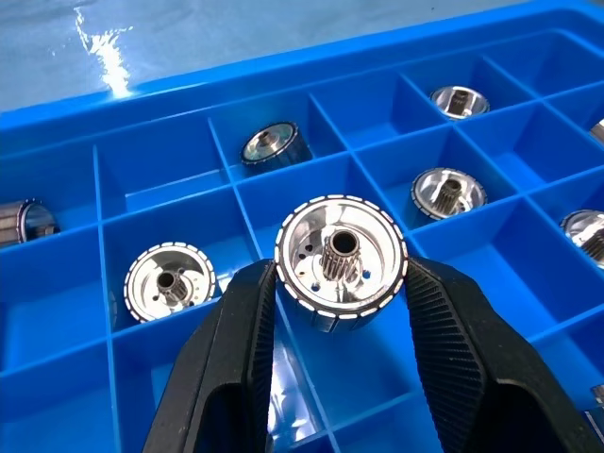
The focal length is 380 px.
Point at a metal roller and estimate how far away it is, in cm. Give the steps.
Location: (341, 249)
Edges: (294, 211), (384, 306)
Size in the image = √((384 - 294)² + (306 - 211)²) = 131 px
Actual size ≈ 3.6 cm
Distance from the camera = focal length × actual size / size in the image = 380 × 3.6 / 131 = 10.4 cm
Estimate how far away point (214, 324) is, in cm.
7.0
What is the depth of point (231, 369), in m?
0.06
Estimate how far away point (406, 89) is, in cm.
19.2
